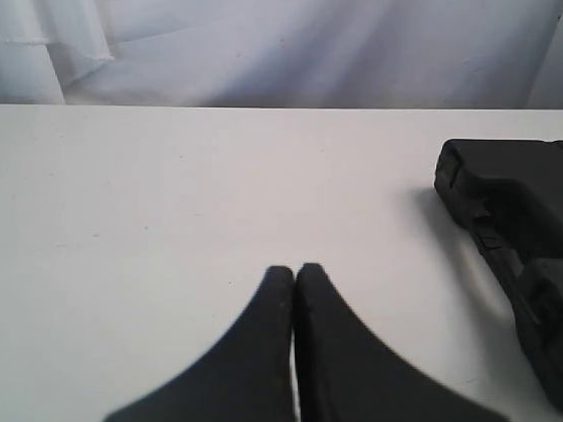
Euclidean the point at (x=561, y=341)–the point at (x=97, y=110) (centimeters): 60.5
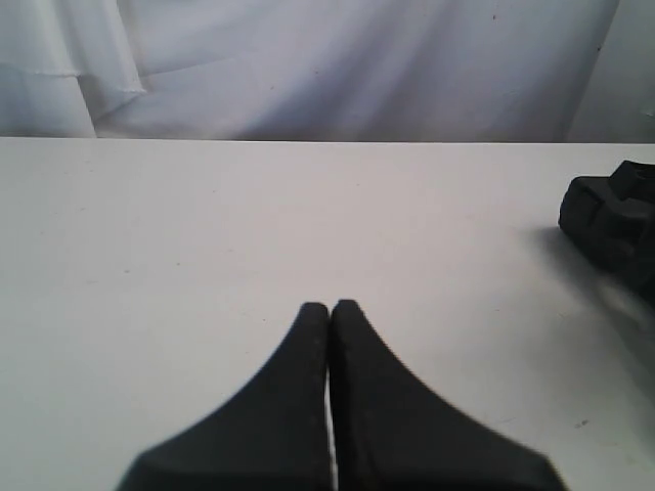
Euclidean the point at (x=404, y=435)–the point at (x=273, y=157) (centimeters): 60.2
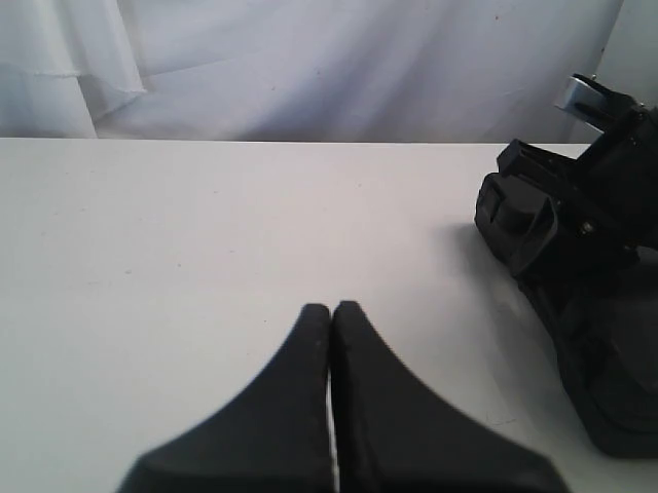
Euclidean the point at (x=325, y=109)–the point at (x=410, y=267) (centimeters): 45.0
